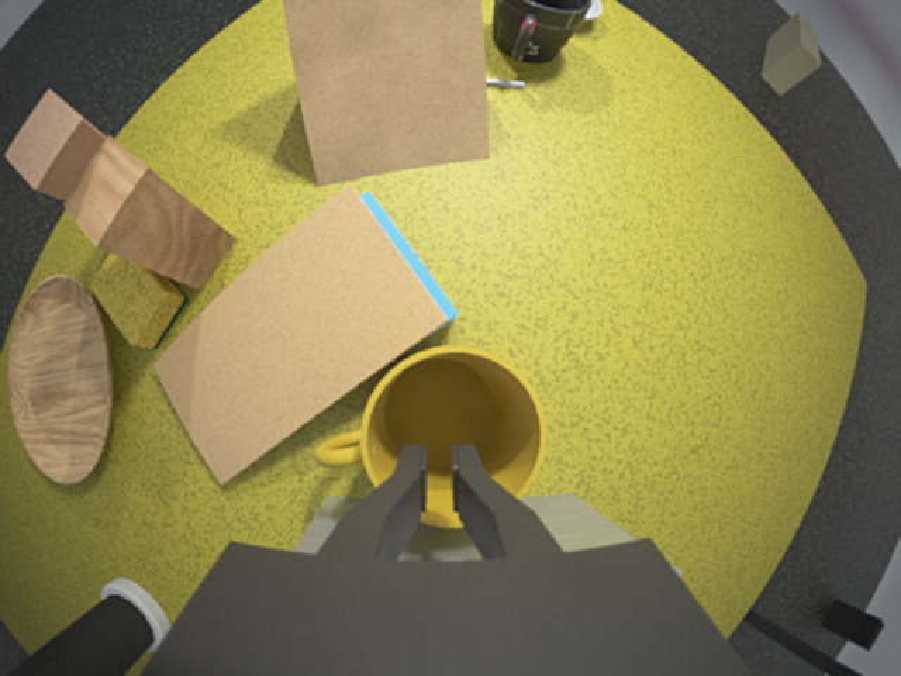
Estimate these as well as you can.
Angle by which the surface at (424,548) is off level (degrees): 90
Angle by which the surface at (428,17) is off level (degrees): 47
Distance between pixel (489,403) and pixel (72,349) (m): 0.418
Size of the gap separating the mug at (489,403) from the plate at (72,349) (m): 0.216
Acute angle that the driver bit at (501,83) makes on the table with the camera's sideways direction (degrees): 2
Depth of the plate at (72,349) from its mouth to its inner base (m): 0.020
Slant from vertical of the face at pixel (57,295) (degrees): 60
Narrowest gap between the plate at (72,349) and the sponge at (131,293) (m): 0.013
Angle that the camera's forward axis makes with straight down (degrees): 7
